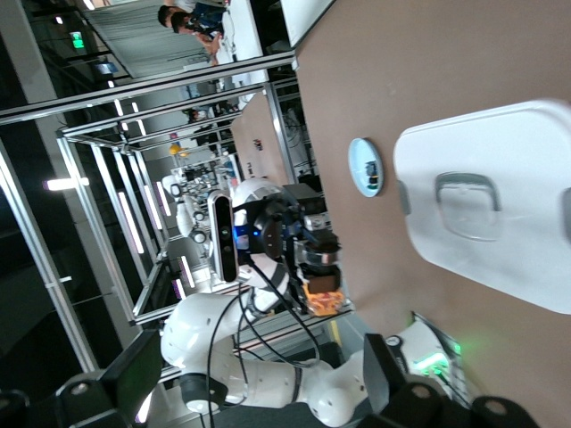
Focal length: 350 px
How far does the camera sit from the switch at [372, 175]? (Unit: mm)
1017 millimetres
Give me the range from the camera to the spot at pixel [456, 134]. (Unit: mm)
448 millimetres
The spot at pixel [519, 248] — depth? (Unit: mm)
404 millimetres
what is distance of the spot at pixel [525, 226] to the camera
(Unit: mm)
386 millimetres
